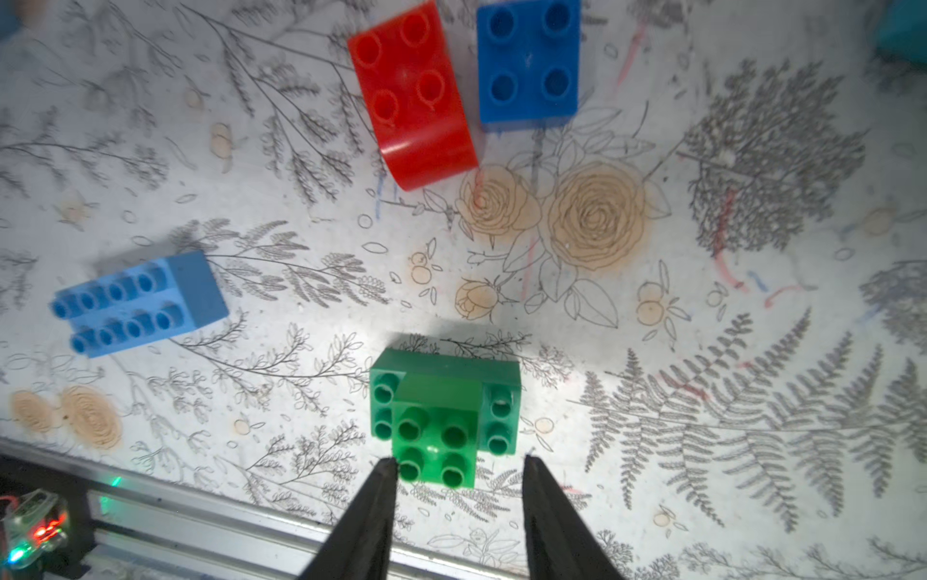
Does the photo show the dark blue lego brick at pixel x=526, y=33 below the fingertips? No.
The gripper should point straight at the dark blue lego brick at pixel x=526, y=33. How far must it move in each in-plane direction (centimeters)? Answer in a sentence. The alignment correction needed for the dark blue lego brick at pixel x=526, y=33 in the gripper frame is 2.0 cm right and 10.9 cm up.
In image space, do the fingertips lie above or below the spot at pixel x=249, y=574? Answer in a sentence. In the camera image, the fingertips are above the spot at pixel x=249, y=574.
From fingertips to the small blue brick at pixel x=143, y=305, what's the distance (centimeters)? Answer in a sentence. The Euclidean distance from the gripper fingertips to the small blue brick at pixel x=143, y=305 is 15.4 cm.
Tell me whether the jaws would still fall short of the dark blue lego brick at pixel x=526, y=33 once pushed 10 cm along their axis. No.
